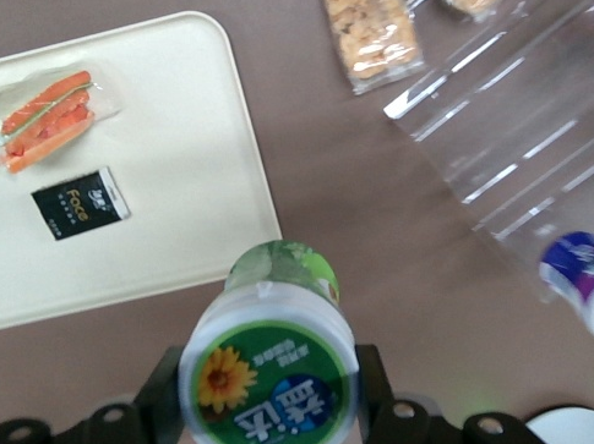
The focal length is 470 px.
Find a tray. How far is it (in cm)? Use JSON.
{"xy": [179, 151], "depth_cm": 47.1}
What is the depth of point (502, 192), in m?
0.50
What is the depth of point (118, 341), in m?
0.54
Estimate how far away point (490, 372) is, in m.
0.57
